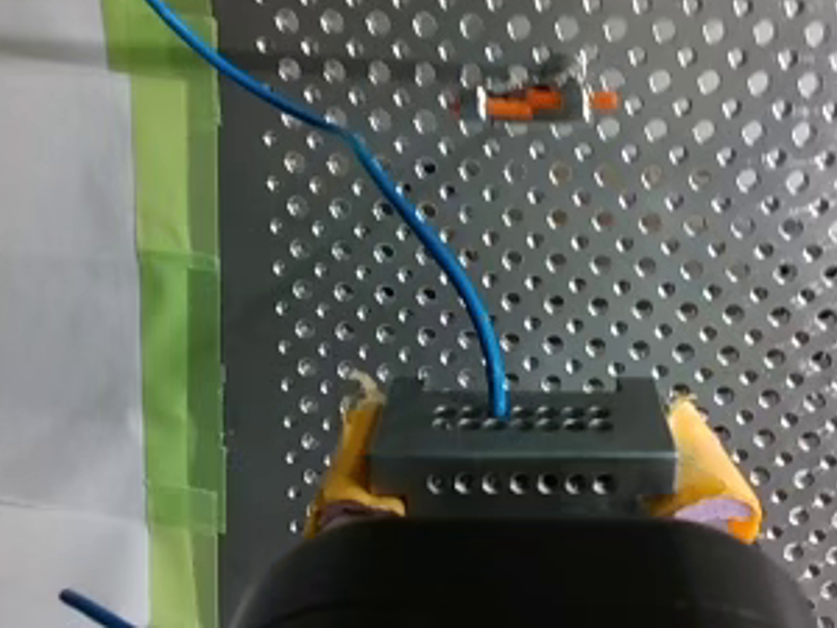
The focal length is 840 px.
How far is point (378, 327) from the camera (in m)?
0.398
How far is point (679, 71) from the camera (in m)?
0.348
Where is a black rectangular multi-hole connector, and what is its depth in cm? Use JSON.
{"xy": [576, 459], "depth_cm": 10.9}
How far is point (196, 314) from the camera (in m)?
0.407
